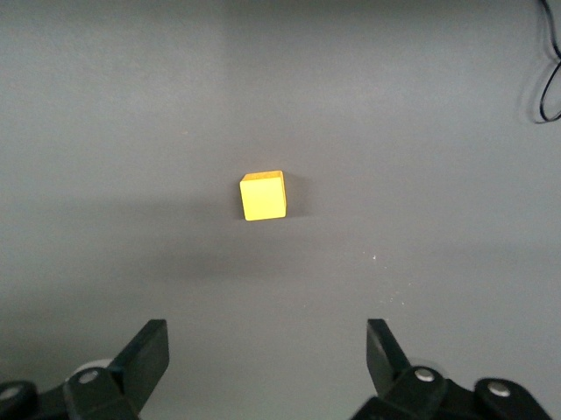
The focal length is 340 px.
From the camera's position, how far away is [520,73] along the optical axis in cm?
41.4

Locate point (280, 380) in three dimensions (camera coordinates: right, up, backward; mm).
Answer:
(-4, -275, -548)

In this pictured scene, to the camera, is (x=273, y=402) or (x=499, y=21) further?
(x=273, y=402)

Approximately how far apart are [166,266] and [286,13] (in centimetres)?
37.5

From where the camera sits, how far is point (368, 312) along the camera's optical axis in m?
0.511

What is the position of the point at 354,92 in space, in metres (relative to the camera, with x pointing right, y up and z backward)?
(0.090, 0.150, -0.425)

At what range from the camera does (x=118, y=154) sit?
0.452 m

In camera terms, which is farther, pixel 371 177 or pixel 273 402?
pixel 273 402

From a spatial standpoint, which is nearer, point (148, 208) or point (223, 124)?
point (223, 124)

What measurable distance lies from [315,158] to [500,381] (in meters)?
0.372

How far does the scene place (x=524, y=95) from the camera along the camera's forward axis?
0.422m

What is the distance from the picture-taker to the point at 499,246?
1.564 ft

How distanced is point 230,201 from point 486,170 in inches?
13.62

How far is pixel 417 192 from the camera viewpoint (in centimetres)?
45.8

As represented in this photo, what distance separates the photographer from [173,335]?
0.528 m

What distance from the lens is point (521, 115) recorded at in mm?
428

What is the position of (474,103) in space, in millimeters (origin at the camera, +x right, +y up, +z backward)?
(243, 136, -425)

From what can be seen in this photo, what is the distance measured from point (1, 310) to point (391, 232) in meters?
0.604

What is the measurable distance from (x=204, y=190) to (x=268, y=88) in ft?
0.520

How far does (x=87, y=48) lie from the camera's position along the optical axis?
0.417 m

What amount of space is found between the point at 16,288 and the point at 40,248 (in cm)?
8.4
